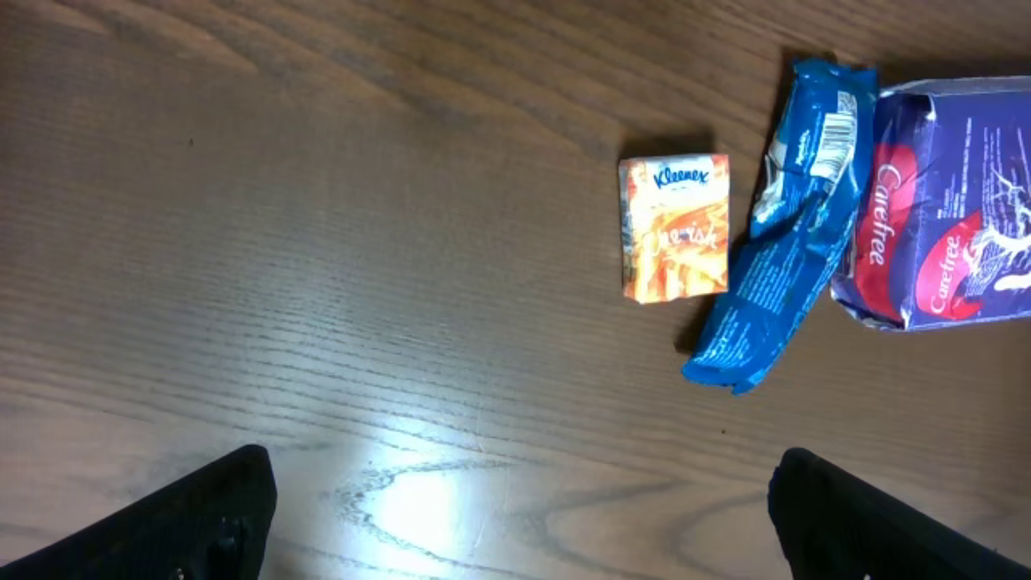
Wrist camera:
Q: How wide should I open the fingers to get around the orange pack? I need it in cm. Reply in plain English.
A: To fit around the orange pack, the fingers should spread 5.5 centimeters.
